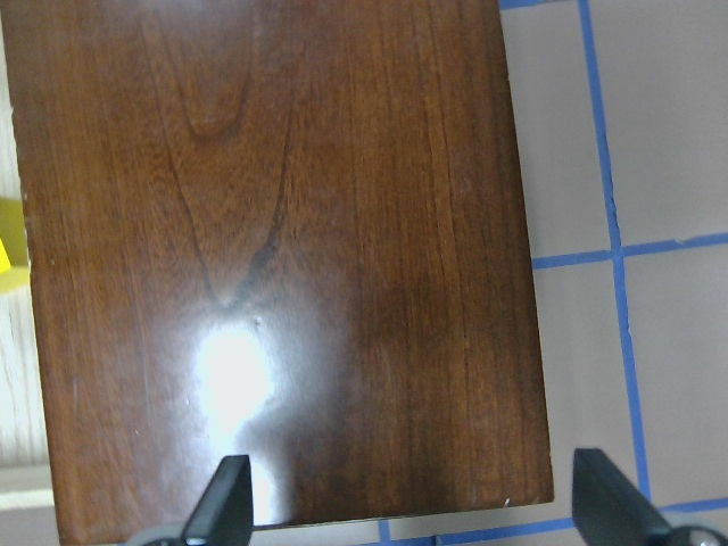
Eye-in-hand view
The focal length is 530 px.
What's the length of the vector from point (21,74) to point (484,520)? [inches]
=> Approximately 19.0 in
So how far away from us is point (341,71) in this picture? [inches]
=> Approximately 10.5 in
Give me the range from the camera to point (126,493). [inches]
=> Approximately 10.8 in
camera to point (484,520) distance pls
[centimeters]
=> Approximately 48.0 cm
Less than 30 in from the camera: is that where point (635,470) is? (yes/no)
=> Yes
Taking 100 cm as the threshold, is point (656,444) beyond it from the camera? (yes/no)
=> No
